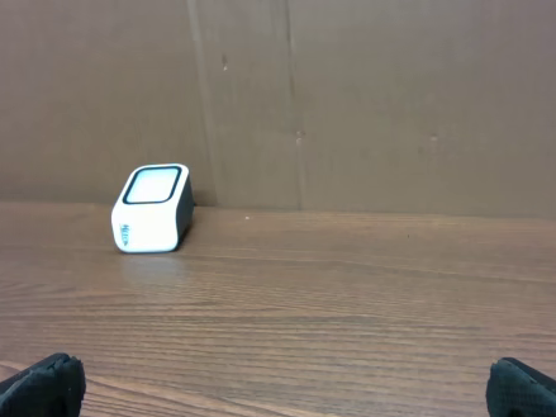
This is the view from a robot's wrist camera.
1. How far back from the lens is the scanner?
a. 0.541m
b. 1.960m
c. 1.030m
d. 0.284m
a. 0.541m
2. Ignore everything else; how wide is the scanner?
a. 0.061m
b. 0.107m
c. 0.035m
b. 0.107m
